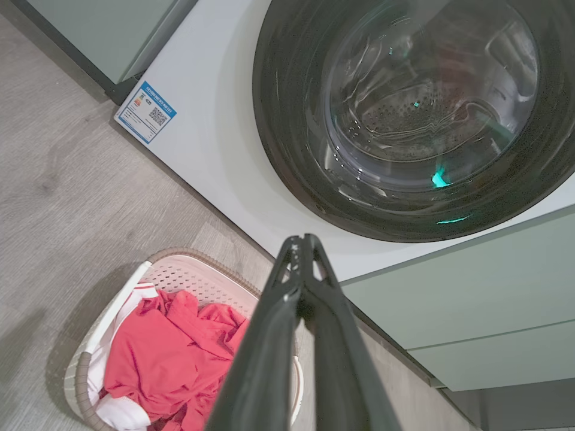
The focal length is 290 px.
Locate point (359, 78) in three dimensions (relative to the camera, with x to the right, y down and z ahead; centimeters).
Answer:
(10.6, -20.5, 42.5)

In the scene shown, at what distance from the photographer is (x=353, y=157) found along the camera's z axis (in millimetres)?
494

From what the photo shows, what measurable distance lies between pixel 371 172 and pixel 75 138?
20.37 inches

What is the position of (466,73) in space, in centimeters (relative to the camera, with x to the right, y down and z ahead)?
(25.2, -20.0, 38.5)

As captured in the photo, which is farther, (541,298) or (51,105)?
(541,298)

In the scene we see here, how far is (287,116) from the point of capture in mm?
440

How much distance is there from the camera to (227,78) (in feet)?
1.457

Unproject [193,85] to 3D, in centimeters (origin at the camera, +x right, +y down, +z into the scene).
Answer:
(-14.8, -20.6, 46.6)

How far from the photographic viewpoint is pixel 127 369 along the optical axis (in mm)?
388

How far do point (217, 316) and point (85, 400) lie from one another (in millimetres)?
229

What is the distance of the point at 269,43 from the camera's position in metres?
0.372

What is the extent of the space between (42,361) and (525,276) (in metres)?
0.876

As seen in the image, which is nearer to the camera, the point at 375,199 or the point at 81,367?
the point at 81,367

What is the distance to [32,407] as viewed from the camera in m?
0.358

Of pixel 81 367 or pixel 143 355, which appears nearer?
pixel 81 367

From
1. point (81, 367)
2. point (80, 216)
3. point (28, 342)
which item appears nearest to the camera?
point (81, 367)

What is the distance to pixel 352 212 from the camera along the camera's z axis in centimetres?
53.2

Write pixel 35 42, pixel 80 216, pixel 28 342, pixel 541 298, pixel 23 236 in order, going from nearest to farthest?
pixel 28 342 < pixel 23 236 < pixel 80 216 < pixel 35 42 < pixel 541 298

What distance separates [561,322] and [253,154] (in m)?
0.904

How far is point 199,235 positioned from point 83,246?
0.681ft

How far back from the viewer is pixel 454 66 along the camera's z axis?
38.3 cm

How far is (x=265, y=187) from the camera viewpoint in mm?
576

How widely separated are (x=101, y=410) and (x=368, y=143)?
521 mm
